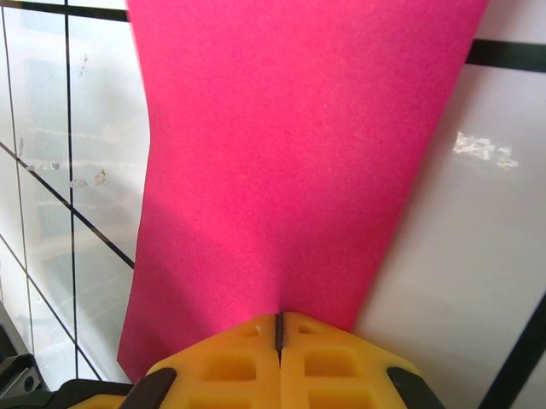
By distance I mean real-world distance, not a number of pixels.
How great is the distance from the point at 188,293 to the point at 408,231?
8.0 cm

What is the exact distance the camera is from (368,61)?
0.211 ft

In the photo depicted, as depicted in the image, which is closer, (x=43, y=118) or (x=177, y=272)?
(x=177, y=272)

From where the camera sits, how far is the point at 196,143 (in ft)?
0.326

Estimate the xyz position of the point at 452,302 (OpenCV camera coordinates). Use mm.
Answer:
(35, 18, 65)

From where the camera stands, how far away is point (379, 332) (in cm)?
7.7

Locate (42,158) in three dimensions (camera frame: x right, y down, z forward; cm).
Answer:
(-14.4, -3.1, 20.8)

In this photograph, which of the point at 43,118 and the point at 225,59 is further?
the point at 43,118

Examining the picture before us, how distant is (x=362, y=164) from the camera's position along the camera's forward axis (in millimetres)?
69

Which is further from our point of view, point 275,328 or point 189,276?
point 189,276

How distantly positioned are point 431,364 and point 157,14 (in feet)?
0.386

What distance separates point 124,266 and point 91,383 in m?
0.049

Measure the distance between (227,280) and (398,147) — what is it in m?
0.064

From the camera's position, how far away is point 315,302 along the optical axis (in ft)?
0.277

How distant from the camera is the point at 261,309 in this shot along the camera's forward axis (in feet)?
0.318

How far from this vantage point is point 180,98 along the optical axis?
0.100 m

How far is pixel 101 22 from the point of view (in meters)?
0.135

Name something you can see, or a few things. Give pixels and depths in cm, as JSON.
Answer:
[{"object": "paper", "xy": [290, 145], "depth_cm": 7.9}]
